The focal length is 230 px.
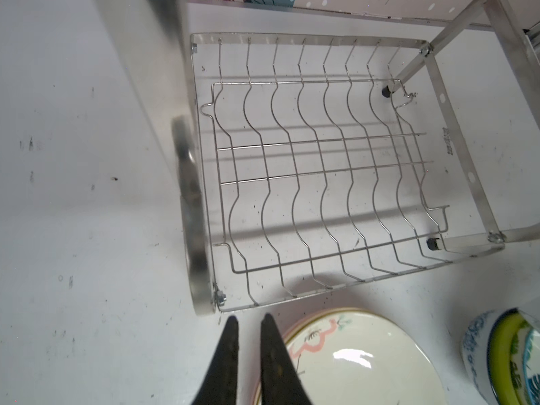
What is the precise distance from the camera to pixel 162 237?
25.0 centimetres

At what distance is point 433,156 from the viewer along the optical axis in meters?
0.377

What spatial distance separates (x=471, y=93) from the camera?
44.2 centimetres

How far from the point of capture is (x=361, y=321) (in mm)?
245

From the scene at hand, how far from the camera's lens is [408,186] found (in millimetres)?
349

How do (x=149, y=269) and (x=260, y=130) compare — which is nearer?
(x=149, y=269)

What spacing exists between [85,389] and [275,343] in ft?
0.815

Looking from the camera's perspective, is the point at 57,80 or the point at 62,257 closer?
the point at 62,257

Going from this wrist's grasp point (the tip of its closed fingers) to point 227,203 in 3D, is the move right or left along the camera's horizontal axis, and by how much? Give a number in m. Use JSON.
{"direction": "left", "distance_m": 0.042}

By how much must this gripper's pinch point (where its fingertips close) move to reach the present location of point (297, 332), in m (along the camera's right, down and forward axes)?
(0.035, 0.068, 0.131)

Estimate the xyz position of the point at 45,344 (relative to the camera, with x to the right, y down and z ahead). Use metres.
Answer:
(-0.216, 0.128, 0.202)

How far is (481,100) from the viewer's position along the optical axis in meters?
0.445

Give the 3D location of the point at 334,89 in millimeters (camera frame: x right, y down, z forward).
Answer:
(95, -161, 352)

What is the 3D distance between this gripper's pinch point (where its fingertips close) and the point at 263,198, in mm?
195

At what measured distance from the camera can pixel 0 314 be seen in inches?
7.74

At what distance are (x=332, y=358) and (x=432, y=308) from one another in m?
0.168

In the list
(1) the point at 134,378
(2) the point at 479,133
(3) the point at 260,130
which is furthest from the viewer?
(2) the point at 479,133

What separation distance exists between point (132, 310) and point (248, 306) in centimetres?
12.2

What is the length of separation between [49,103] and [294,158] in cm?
30.9

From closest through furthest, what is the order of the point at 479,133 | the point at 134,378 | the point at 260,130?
1. the point at 134,378
2. the point at 260,130
3. the point at 479,133

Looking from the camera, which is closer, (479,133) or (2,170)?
(2,170)

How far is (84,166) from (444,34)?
1.464ft

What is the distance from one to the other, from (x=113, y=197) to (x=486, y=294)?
1.656 ft

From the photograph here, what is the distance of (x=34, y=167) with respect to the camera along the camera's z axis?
0.230 meters

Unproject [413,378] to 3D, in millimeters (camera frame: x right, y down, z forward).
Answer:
(146, 169, 253)

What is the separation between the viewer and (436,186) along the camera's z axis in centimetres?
36.5

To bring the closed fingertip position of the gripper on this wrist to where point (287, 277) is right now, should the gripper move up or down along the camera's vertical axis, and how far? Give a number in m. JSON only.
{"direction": "down", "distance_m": 0.033}
